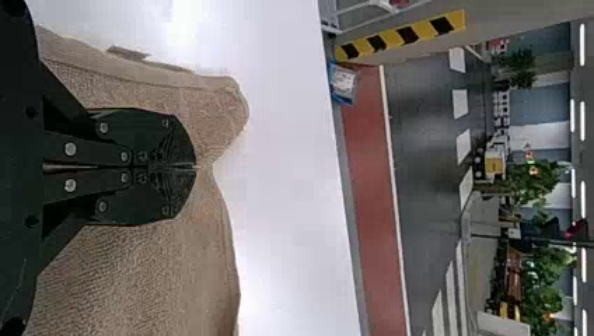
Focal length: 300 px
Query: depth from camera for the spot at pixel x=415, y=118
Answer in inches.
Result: 147.5 in
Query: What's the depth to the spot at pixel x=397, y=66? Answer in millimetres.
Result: 3245 mm
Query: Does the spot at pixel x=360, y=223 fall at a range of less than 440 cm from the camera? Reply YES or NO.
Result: YES
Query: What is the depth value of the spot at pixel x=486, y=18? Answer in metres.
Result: 1.584 m
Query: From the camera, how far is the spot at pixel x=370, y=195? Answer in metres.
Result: 2.564 m
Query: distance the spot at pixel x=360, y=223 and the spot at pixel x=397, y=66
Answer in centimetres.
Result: 183.8 cm
